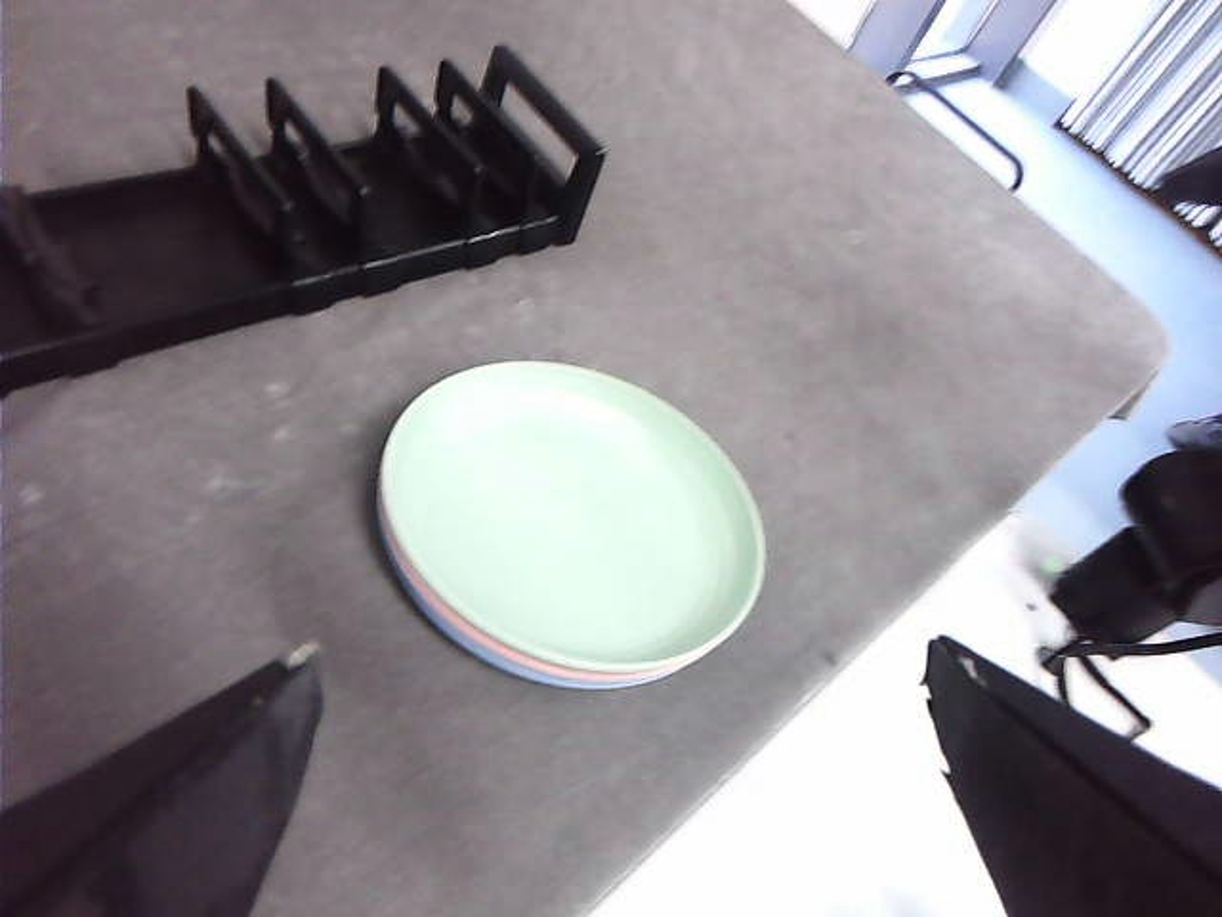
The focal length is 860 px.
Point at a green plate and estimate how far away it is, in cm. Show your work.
Location: (569, 514)
Opposite edges: (394, 426), (751, 605)
Apparent span = √((751 − 394)² + (605 − 426)²) = 399 px
Physical span ≈ 20.8 cm
Depth = focal length × physical span ÷ apparent span = 860 × 20.8 ÷ 399 = 44.8 cm
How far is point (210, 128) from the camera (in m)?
0.485
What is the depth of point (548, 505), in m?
0.479
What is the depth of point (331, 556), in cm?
42.6
